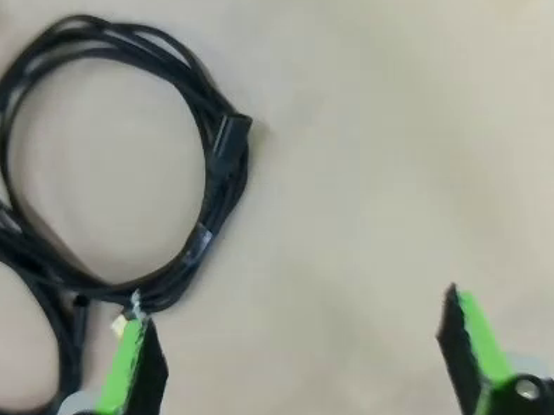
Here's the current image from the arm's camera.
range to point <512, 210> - 0.28 m
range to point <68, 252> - 0.31 m
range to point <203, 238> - 0.29 m
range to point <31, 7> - 0.28 m
